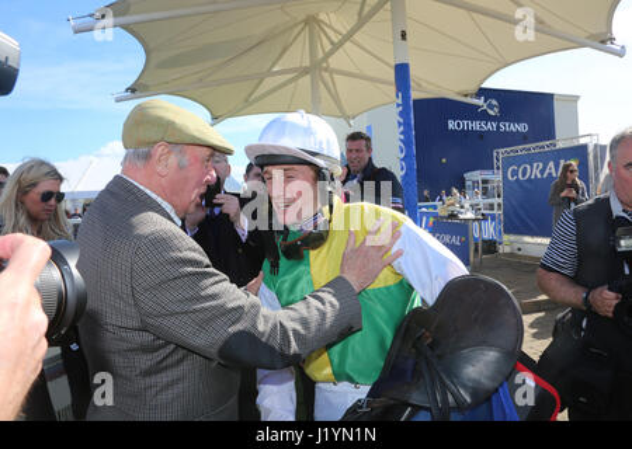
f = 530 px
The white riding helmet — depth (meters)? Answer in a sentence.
The range from the camera to the white riding helmet is 1.53 meters.
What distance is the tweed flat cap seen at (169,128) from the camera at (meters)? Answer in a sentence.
Seen from the camera, the tweed flat cap seen at (169,128) lies at a depth of 1.36 meters.
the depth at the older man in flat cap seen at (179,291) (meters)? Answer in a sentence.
The range from the camera to the older man in flat cap seen at (179,291) is 1.14 meters.
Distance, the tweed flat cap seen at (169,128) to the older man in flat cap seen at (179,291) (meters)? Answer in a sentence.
Taking depth into account, the tweed flat cap seen at (169,128) and the older man in flat cap seen at (179,291) are 0.46 meters apart.
